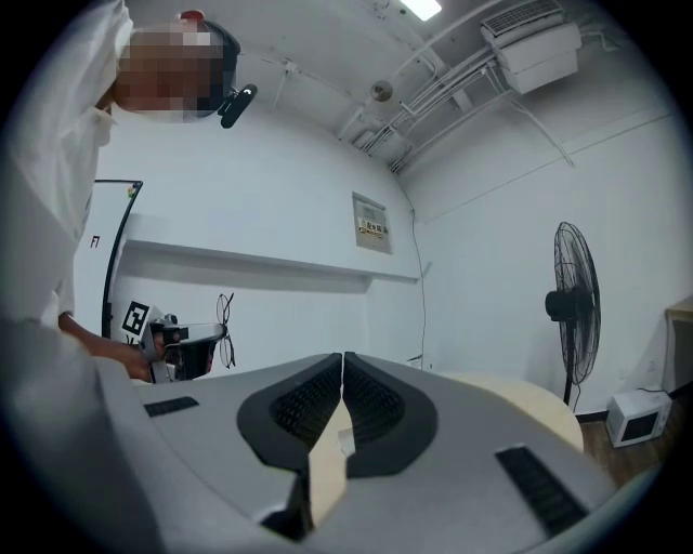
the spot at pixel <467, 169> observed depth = 136.2 centimeters
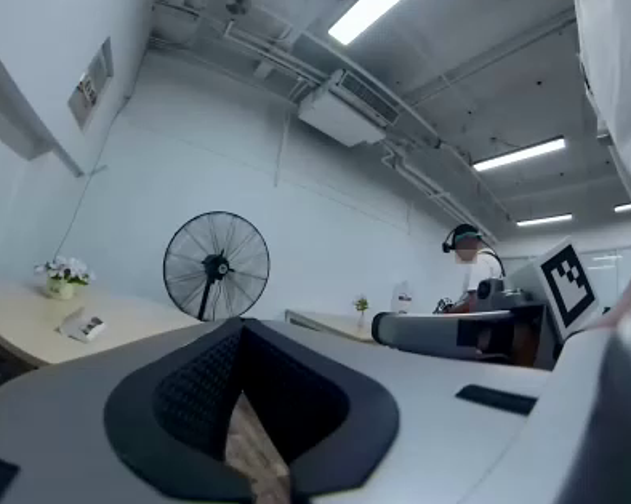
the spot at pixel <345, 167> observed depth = 324.3 centimeters
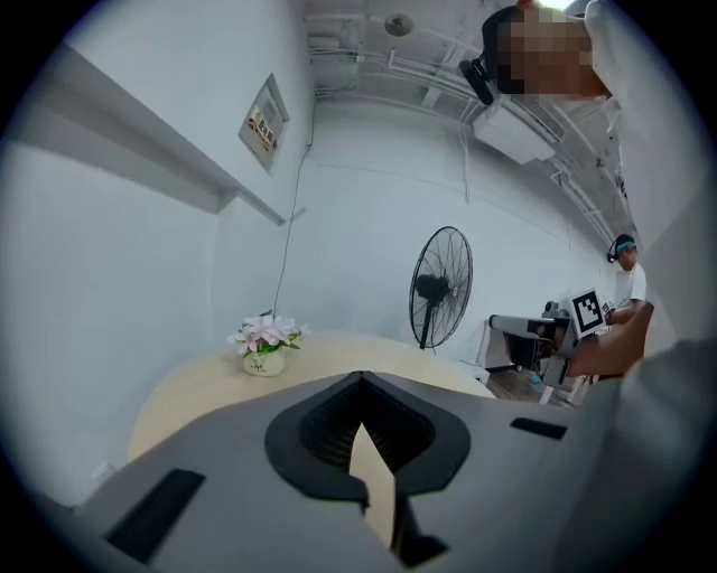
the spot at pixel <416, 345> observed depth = 168.7 centimeters
